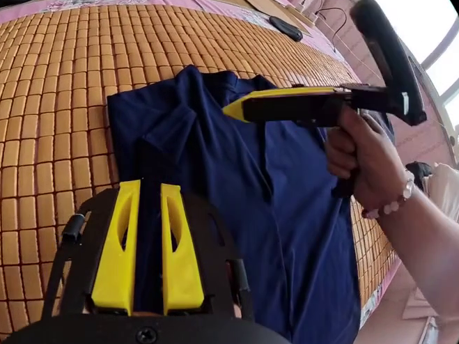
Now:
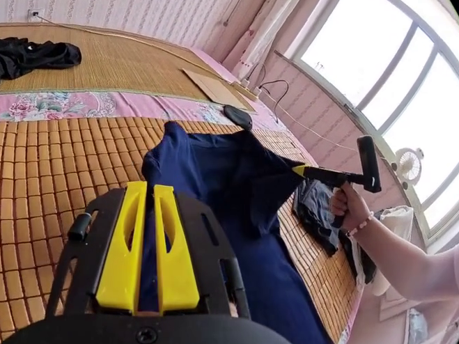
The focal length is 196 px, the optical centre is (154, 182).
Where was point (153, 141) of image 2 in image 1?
[180, 22]
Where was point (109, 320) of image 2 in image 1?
on the gripper
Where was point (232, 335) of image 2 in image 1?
on the gripper
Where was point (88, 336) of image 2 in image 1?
on the gripper
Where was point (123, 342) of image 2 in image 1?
on the gripper
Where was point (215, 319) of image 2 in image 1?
on the gripper
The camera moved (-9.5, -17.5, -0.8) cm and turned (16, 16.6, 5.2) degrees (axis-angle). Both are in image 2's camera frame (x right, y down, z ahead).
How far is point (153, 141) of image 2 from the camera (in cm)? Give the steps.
Match in image 1: (180, 22)
Lens distortion: too large to triangulate
Depth: about 50.4 cm
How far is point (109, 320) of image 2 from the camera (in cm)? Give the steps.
Match in image 1: it moves with the camera, so can't triangulate
Depth: about 5.0 cm
